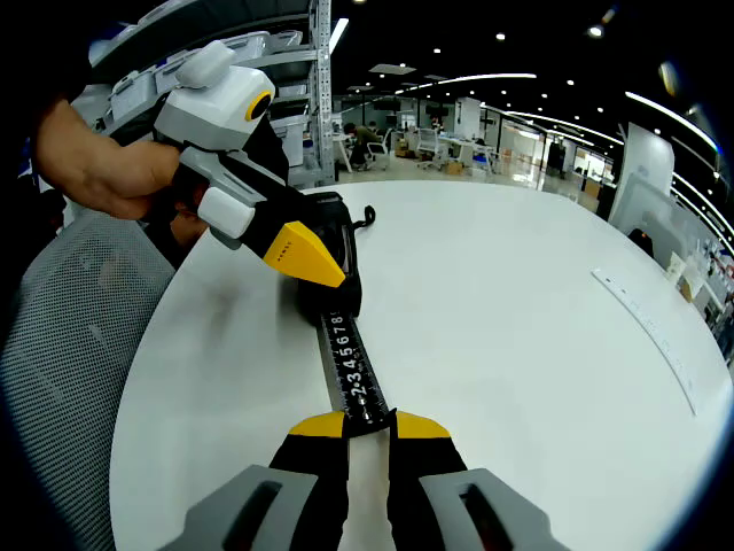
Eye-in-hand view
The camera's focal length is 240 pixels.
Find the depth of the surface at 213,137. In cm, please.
approx. 10.3 centimeters
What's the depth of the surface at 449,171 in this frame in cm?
approx. 378.9 centimeters
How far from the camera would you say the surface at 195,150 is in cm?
approx. 10.2 centimeters
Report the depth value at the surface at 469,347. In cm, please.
approx. 16.9 centimeters
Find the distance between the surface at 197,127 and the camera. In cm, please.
approx. 9.2 centimeters
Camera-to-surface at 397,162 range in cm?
approx. 427.2 centimeters
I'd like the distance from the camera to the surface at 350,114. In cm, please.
approx. 464.8 centimeters
